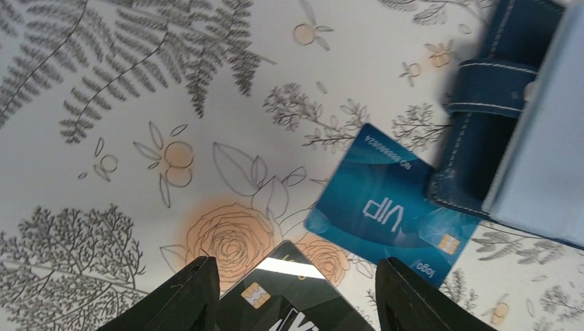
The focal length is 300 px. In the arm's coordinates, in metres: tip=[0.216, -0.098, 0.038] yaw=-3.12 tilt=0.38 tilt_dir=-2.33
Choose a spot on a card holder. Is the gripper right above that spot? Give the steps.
Card holder: pixel (495, 76)
Where the gripper would land: (277, 232)
Offset right in the image ≈ 0.089 m
Offset up in the image ≈ 0.063 m
Image right, in the arm's axes = (cos(yaw), sin(yaw)) = (cos(-3.12), sin(-3.12)) = (-1.000, -0.022)
Image up, in the arm's axes = (-sin(yaw), cos(yaw)) = (0.022, -1.000)
Move = offset right · image right + offset up · image up = 0.089 · (-1.000, -0.022) + 0.063 · (0.022, -1.000) = (-0.088, -0.065) m
Target = tip + move = (0.216, -0.098) + (-0.088, -0.065) = (0.128, -0.163) m
Length of the move = √((-0.088)² + (-0.065)²) = 0.109 m
Lined up (within 0.02 m)? 0.109 ≥ 0.02, so no
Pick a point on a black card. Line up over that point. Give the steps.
Black card: pixel (284, 299)
Where the gripper would land: (277, 232)
Offset right in the image ≈ 0.002 m
Offset up in the image ≈ -0.033 m
Image right, in the arm's axes = (cos(yaw), sin(yaw)) = (cos(-3.12), sin(-3.12)) = (-1.000, -0.022)
Image up, in the arm's axes = (-sin(yaw), cos(yaw)) = (0.022, -1.000)
Move = offset right · image right + offset up · image up = 0.002 · (-1.000, -0.022) + (-0.033) · (0.022, -1.000) = (-0.003, 0.033) m
Target = tip + move = (0.216, -0.098) + (-0.003, 0.033) = (0.213, -0.065) m
Length of the move = √((-0.003)² + 0.033²) = 0.033 m
Already lined up (within 0.02 m)? 0.033 ≥ 0.02, so no
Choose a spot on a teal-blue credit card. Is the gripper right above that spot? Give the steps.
Teal-blue credit card: pixel (374, 214)
Where the gripper would land: (277, 232)
Offset right in the image ≈ 0.045 m
Offset up in the image ≈ 0.003 m
Image right, in the arm's axes = (cos(yaw), sin(yaw)) = (cos(-3.12), sin(-3.12)) = (-1.000, -0.022)
Image up, in the arm's axes = (-sin(yaw), cos(yaw)) = (0.022, -1.000)
Move = offset right · image right + offset up · image up = 0.045 · (-1.000, -0.022) + 0.003 · (0.022, -1.000) = (-0.045, -0.004) m
Target = tip + move = (0.216, -0.098) + (-0.045, -0.004) = (0.171, -0.102) m
Length of the move = √((-0.045)² + (-0.004)²) = 0.045 m
Lined up (within 0.02 m)? 0.045 ≥ 0.02, so no
